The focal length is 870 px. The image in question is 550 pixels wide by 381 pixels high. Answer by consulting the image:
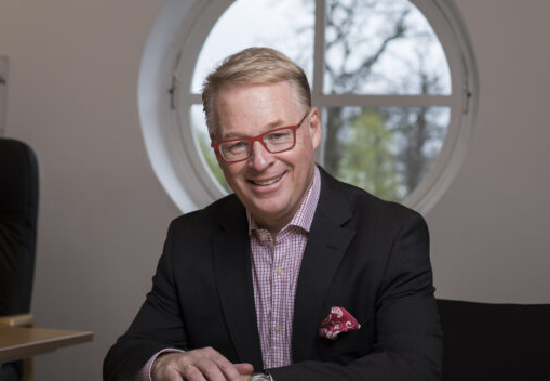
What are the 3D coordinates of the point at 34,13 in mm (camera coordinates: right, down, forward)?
(-1121, -822, 4050)

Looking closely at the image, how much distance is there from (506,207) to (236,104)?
1.67 m

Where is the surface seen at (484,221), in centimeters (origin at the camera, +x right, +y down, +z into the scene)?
(78, 11, 321)

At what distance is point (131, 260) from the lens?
3809 millimetres

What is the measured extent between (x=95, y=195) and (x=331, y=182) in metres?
2.07

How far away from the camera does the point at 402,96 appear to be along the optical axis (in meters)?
3.55

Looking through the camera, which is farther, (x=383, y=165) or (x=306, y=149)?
(x=383, y=165)

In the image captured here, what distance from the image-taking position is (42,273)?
401 centimetres

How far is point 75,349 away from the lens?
12.9ft

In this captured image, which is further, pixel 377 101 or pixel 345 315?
pixel 377 101

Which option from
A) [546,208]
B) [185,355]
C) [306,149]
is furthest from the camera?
[546,208]

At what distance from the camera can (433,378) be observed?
1.62m

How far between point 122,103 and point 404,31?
4.14 ft

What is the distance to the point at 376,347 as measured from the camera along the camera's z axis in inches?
67.0

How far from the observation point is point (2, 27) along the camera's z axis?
4.12 m

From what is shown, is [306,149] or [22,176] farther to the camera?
[22,176]

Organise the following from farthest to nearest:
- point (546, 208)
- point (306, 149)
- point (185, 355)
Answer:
point (546, 208) → point (306, 149) → point (185, 355)

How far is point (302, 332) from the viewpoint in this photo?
5.95 ft

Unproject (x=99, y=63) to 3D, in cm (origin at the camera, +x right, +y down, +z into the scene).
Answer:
(-78, -57, 389)

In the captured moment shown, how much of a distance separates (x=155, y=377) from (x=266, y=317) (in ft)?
1.09

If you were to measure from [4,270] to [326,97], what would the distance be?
1.47 m

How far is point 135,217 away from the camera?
380cm

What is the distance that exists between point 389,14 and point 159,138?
115 cm
